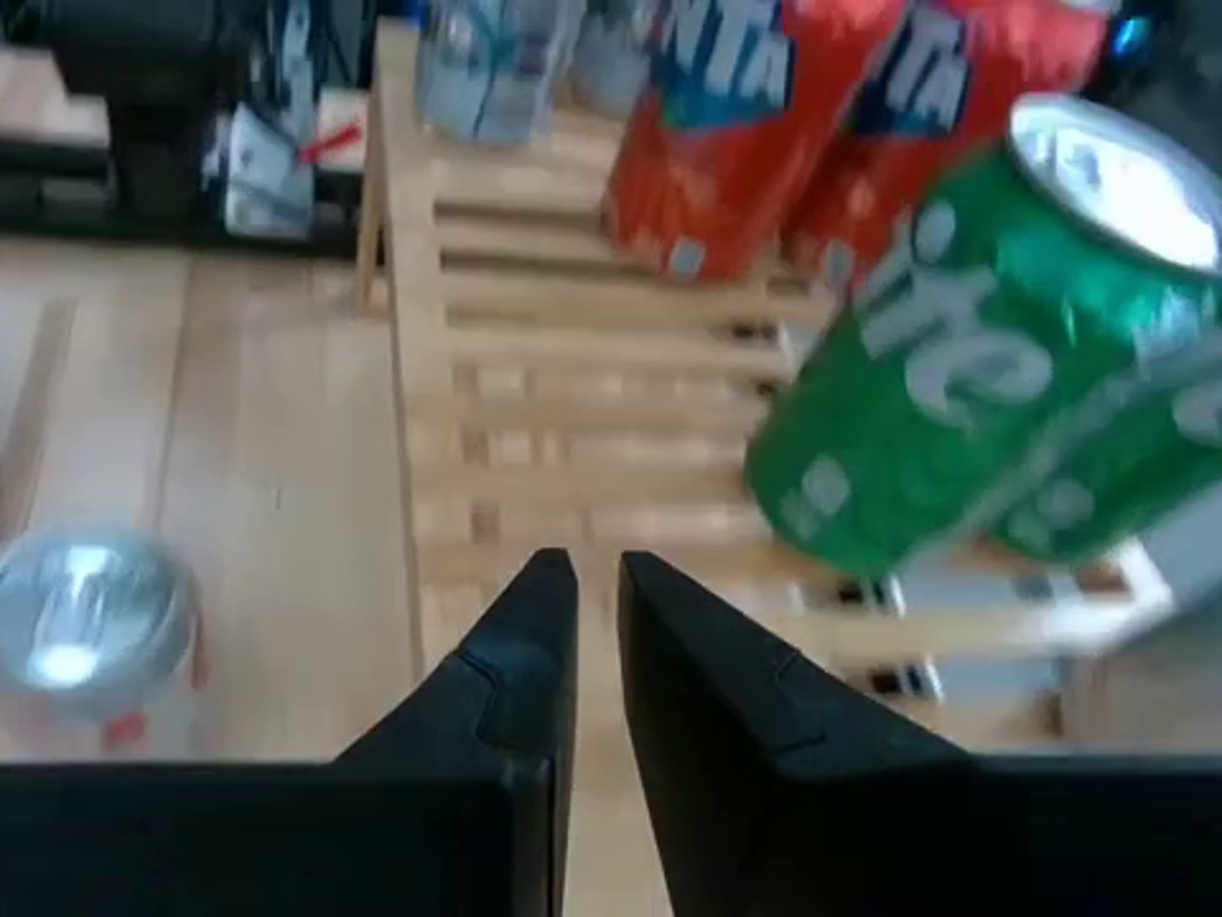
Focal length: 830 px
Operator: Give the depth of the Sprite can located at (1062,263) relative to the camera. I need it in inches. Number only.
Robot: 6.2
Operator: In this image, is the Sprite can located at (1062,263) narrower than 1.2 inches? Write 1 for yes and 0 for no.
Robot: 0
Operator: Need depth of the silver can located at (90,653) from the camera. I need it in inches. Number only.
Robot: 9.0
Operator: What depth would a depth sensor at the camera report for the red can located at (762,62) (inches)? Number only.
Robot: 9.3
